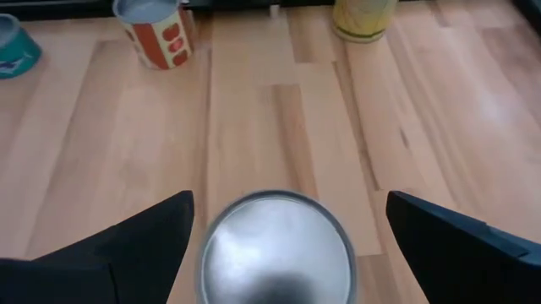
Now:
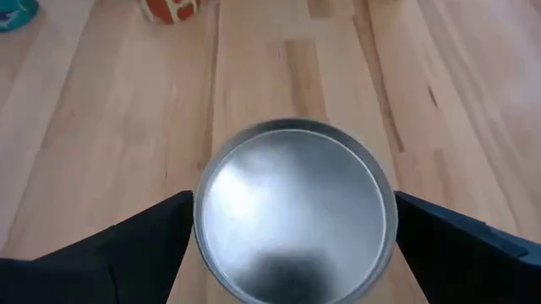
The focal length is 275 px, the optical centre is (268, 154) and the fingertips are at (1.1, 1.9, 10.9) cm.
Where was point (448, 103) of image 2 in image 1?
[418, 145]
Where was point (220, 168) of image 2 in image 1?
[216, 231]
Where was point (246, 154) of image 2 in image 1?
[237, 219]
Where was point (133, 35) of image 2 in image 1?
[132, 82]
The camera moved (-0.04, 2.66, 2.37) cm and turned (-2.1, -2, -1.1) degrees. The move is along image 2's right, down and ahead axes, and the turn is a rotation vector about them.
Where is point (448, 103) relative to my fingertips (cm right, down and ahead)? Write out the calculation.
Match in image 1: (418, 145)
Lens distortion: small
Without the rotation = (418, 145) rotated by (2.1, 2, 1.1) degrees = (431, 138)
Shift in y = 138 - 103 = 35 px
Pixels from centre = 138 - 154 = -16 px
Depth = (focal length · move down - pixels from centre · move ahead) / shift = (275 · 2.66 - (-16) · 2.37) / 35 = (731.5 - (-37.92)) / 35 = 769.42 / 35 = 22.0 cm
Right of the camera ≈ 14.6 cm
Down from the camera ≈ -4.1 cm
Offset = (right, down, depth) - fingertips = (14.6, -4.1, 22.0) - (1.1, 1.9, 10.9) = (13.5, -6.0, 11.1) cm
If I closed now, would that point be between the fingertips? no
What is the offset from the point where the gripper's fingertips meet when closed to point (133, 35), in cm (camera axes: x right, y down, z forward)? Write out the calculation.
Match in image 1: (132, 82)
Lens distortion: small
Without the rotation = (132, 82) rotated by (2.1, 2, 1.1) degrees = (144, 70)
Shift in y = 70 - 35 = 35 px
Pixels from centre = 70 - 154 = -84 px
Depth = (focal length · move down - pixels from centre · move ahead) / shift = (275 · 2.66 - (-84) · 2.37) / 35 = (731.5 - (-199.08)) / 35 = 930.58 / 35 = 26.6 cm
Right of the camera ≈ -13.2 cm
Down from the camera ≈ -11.6 cm
Offset = (right, down, depth) - fingertips = (-13.2, -11.6, 26.6) - (1.1, 1.9, 10.9) = (-14.3, -13.5, 15.7) cm
If I closed now, would that point be between the fingertips? no
